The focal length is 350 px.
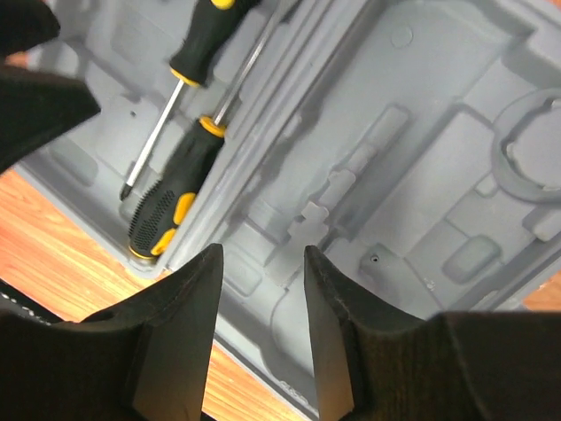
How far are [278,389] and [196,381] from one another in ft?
0.323

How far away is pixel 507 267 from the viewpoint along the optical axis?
0.140 metres

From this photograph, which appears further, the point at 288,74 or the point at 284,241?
the point at 284,241

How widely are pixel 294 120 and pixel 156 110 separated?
70 mm

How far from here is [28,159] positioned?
20.4cm

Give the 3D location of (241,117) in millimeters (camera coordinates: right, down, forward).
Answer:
(-17, -41, 150)

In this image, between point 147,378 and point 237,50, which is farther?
point 237,50

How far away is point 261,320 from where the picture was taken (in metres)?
0.195

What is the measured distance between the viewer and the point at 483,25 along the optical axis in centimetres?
12.6

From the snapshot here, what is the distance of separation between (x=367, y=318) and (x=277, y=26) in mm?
118

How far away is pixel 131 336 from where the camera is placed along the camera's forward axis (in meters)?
0.057

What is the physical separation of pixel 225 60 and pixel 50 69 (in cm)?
10.3

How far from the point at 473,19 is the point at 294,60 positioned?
6.8cm

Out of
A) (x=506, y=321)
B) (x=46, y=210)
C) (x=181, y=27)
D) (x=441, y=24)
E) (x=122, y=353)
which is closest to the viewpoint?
(x=506, y=321)

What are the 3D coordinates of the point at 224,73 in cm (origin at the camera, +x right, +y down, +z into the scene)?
(-2.5, -6.1, 15.2)

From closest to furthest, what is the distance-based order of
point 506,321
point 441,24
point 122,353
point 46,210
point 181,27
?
point 506,321 < point 122,353 < point 441,24 < point 181,27 < point 46,210

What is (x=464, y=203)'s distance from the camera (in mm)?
142

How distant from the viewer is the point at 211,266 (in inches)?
4.80

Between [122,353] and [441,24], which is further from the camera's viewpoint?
[441,24]

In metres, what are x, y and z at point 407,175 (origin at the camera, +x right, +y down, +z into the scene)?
(0.052, -0.014, 0.142)

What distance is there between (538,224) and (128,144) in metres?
0.188

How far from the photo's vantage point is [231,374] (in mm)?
222

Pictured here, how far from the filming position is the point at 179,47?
16.6 centimetres
